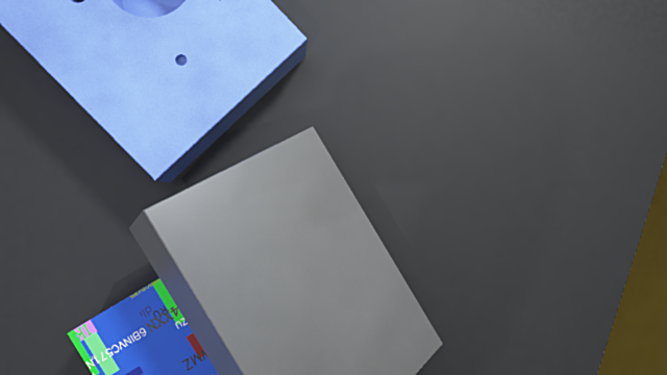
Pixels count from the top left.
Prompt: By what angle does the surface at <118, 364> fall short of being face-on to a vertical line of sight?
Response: 0 deg

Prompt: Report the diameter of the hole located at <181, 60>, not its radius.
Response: 0.7 centimetres

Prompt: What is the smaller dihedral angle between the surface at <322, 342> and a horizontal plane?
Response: 31 deg

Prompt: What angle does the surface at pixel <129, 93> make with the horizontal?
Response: 0 deg

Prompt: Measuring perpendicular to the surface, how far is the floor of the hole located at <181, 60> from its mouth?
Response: 0.5 centimetres

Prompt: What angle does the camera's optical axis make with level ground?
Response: 85 deg

